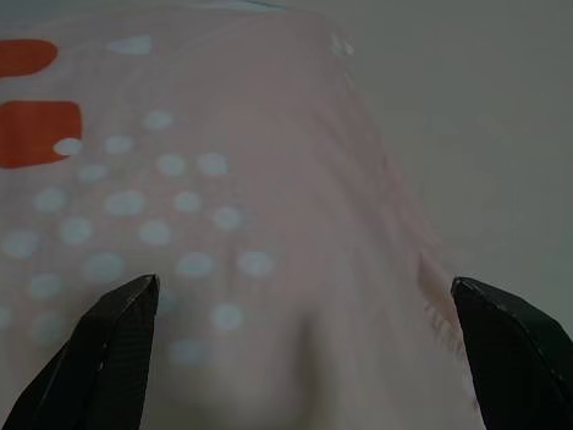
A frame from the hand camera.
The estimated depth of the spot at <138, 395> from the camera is 3.6 inches.
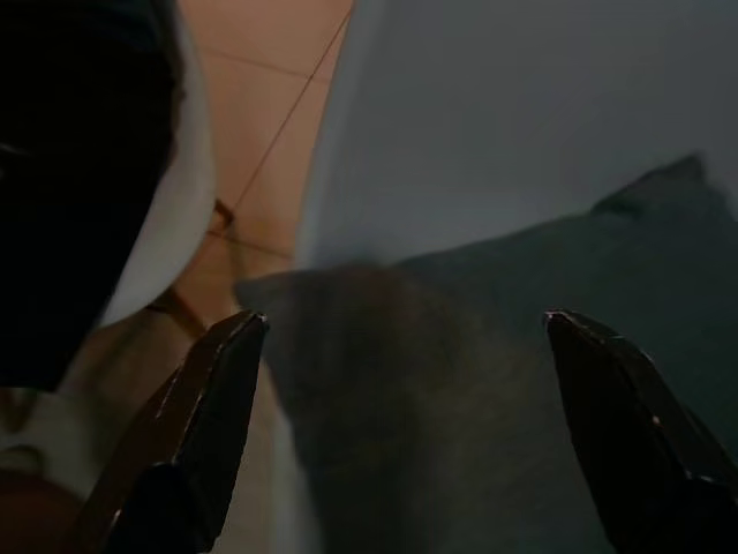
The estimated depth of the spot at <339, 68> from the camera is 12.5 inches.
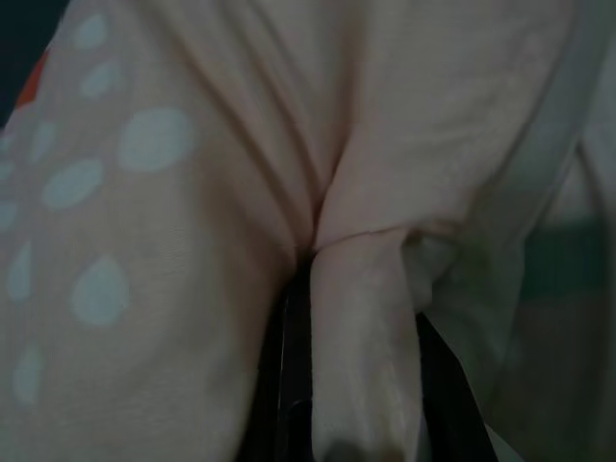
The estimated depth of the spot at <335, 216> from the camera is 3.2 inches.
